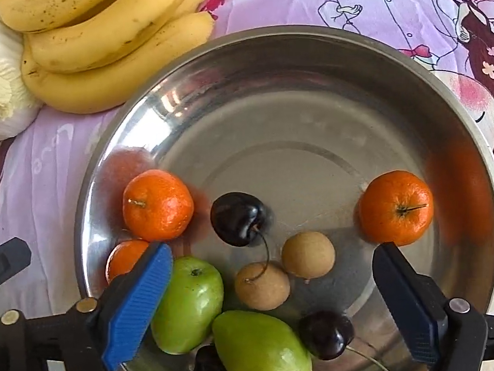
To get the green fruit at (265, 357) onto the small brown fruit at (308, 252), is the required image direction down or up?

Up

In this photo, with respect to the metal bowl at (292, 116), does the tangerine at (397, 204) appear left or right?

Right

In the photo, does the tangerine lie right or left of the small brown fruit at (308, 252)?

Right

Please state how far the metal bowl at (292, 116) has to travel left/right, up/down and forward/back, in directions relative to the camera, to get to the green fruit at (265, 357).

Left: 1.6 cm, down: 11.2 cm, back: 6.7 cm

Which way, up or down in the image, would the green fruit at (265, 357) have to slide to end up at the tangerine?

Up

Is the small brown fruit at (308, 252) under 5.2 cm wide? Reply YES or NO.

YES

